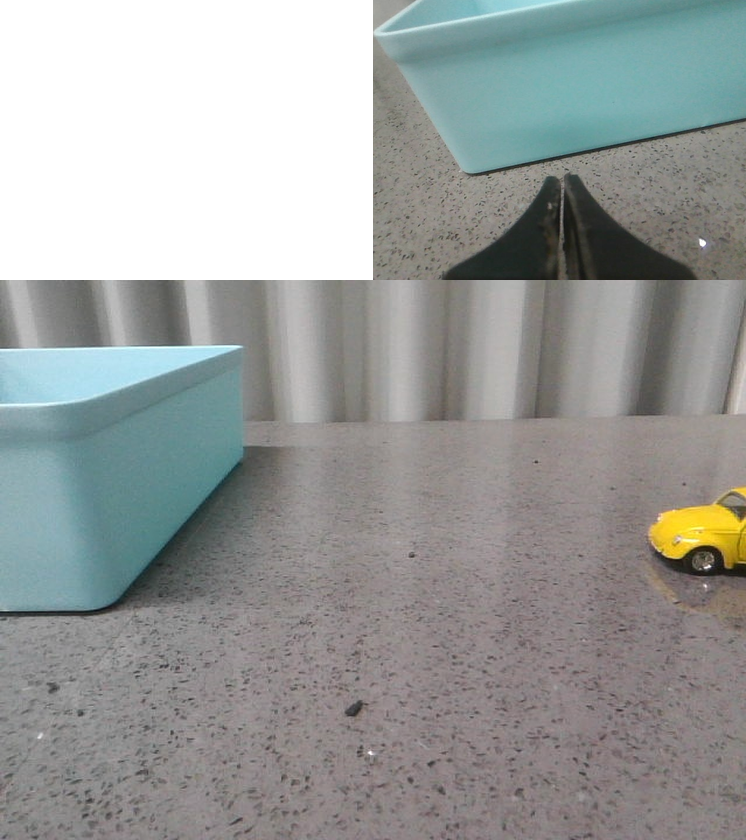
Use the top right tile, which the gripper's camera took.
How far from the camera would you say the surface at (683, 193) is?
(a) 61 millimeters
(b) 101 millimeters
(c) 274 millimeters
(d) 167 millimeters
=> (d) 167 millimeters
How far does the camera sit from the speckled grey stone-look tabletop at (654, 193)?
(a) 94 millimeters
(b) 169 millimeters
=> (b) 169 millimeters
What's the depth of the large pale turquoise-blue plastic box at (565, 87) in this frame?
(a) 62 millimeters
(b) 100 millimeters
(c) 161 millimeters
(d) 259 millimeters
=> (c) 161 millimeters
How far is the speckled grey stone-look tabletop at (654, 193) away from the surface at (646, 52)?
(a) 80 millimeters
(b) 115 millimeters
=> (a) 80 millimeters
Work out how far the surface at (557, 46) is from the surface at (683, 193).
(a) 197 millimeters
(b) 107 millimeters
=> (b) 107 millimeters
